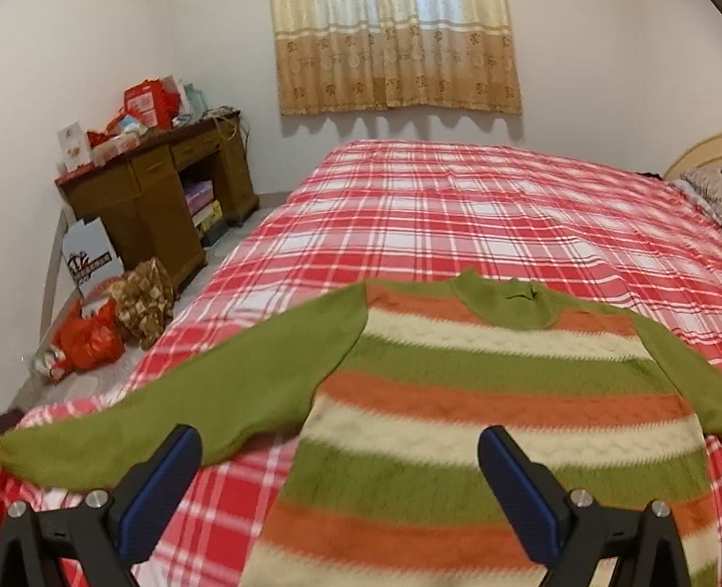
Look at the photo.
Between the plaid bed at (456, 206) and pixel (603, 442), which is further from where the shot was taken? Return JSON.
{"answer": "plaid bed at (456, 206)"}
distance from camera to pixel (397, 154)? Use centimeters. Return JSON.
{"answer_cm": 103.2}
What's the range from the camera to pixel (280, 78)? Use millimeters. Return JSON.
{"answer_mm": 1772}
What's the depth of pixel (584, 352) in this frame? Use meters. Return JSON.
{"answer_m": 0.293}
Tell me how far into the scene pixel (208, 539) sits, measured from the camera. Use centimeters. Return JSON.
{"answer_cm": 16.8}
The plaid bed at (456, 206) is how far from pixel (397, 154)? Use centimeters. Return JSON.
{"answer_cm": 50.3}
